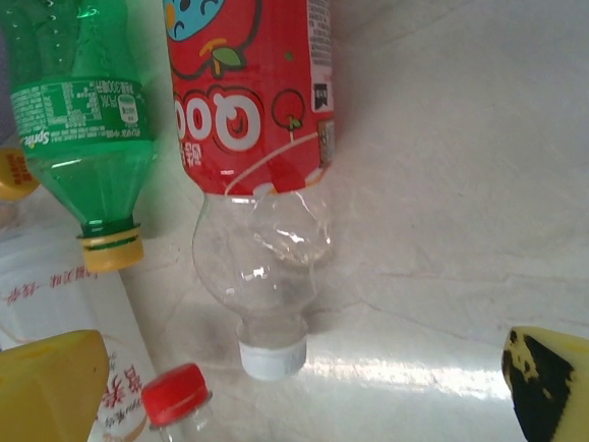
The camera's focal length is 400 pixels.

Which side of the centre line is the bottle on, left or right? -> left
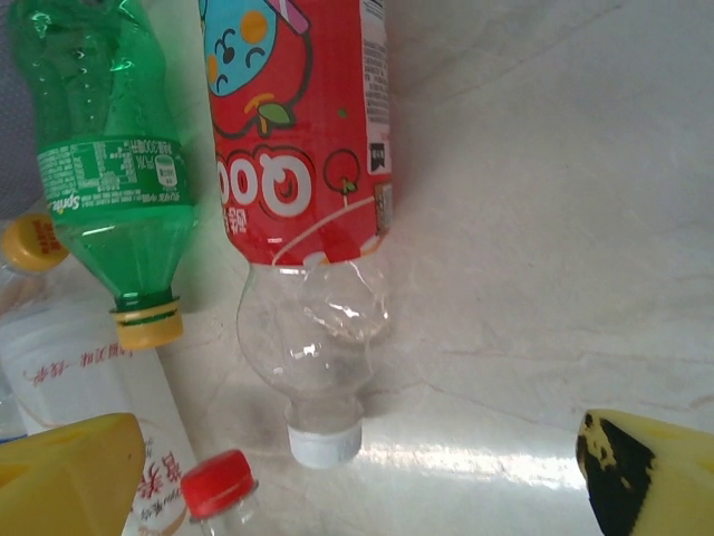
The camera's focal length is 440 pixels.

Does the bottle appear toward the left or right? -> left
